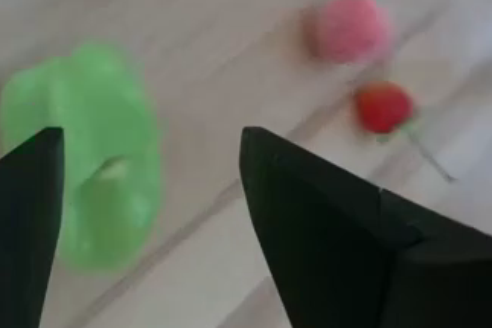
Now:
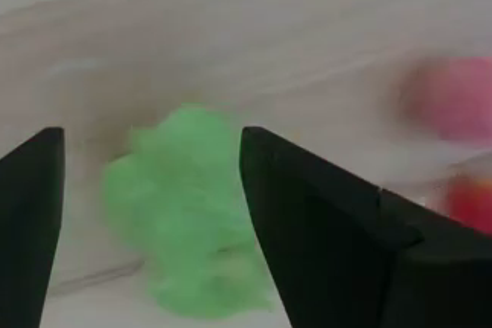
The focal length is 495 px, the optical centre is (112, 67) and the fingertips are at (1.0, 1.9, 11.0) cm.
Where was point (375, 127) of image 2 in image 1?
[291, 72]
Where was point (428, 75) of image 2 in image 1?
[315, 19]
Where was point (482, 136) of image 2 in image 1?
[362, 54]
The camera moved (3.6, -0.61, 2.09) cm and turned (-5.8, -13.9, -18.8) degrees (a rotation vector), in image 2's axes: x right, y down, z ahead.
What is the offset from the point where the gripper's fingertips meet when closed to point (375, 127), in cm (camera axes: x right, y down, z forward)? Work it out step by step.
Same point in image 1: (291, 72)
Lens distortion: small
With the camera's turn undone = (291, 72) rotated by (5.8, 13.9, 18.8) degrees = (436, 106)
Parallax in x = 436 - 375 = 61 px
Pixels from centre = 436 - 112 = 324 px
Depth = (focal length * move right - pixels from centre * move ahead) / parallax = (495 * 3.6 - 324 * 2.09) / 61 = (1782 - 677.16) / 61 = 1104.84 / 61 = 18.1 cm
Right of the camera = (x - centre x) * depth / focal length = (375 - 112) * 18.1 / 495 = 9.6 cm
Down from the camera = (y - centre y) * depth / focal length = (127 - 67) * 18.1 / 495 = 2.2 cm
From the fingertips = (right, down, depth) - fingertips = (9.6, 2.2, 18.1) - (1.0, 1.9, 11.0) = (8.6, 0.3, 7.1) cm
Between the fingers? no
